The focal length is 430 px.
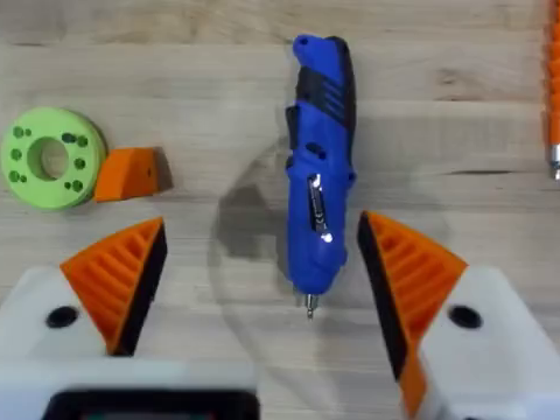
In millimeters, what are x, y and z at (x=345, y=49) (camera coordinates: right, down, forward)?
(50, -123, 330)

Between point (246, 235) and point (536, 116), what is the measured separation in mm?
258

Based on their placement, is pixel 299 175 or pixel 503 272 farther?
pixel 503 272

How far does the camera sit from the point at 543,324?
38.0cm

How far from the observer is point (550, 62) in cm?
35.6

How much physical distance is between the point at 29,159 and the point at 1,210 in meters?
0.06

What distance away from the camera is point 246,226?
37.5 cm

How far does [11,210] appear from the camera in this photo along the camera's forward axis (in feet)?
1.24

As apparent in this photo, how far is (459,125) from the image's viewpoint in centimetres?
36.4

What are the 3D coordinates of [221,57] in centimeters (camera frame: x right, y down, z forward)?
(-5.1, -13.1, 36.1)

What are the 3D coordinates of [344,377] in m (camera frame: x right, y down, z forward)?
(0.057, 0.149, 0.386)

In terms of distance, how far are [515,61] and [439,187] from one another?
0.12 m

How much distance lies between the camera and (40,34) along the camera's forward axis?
0.36 metres

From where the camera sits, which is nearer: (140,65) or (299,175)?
(299,175)

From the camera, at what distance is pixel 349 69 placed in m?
0.33

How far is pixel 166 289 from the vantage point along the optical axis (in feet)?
1.25

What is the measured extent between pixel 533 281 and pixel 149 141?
13.76 inches

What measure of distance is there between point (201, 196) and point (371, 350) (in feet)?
0.66

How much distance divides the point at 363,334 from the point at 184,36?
11.89 inches

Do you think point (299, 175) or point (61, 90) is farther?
point (61, 90)

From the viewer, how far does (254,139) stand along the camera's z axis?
367 millimetres
